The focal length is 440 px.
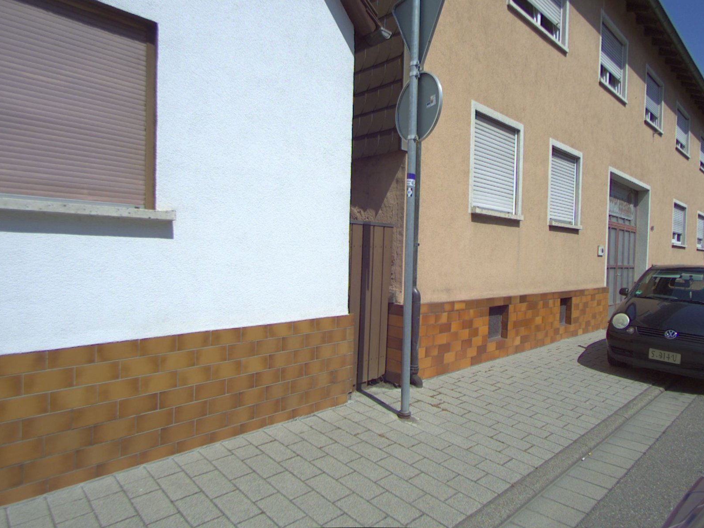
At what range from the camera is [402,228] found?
190 inches

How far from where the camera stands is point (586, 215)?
8.31 m

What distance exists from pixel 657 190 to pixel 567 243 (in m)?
6.14

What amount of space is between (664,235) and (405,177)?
1139cm

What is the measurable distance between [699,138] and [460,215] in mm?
15541

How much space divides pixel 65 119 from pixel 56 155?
0.72 ft

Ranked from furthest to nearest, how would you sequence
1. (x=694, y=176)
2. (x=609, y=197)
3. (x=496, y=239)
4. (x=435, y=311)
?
(x=694, y=176)
(x=609, y=197)
(x=496, y=239)
(x=435, y=311)

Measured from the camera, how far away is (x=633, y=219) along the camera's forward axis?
11.3 meters

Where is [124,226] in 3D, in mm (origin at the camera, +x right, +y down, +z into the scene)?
(-1459, -234, 2854)

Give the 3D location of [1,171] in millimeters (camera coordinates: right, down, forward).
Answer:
(-1946, -493, 2482)

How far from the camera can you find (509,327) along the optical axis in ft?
20.7

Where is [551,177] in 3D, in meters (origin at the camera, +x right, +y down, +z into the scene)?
(3.35, -1.38, 7.21)

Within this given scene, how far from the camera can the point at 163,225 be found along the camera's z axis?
303 cm

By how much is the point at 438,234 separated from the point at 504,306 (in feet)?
5.96

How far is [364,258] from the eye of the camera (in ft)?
14.9

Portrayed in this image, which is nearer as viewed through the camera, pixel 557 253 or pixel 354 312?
pixel 354 312

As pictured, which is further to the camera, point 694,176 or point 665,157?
point 694,176

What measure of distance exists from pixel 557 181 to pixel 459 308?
3.78 metres

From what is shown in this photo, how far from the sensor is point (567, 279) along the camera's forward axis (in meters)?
7.83

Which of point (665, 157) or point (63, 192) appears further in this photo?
point (665, 157)

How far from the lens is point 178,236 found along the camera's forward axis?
3090 millimetres

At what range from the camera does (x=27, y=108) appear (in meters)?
2.54

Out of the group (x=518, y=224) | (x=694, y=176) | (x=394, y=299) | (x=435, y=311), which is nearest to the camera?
(x=394, y=299)
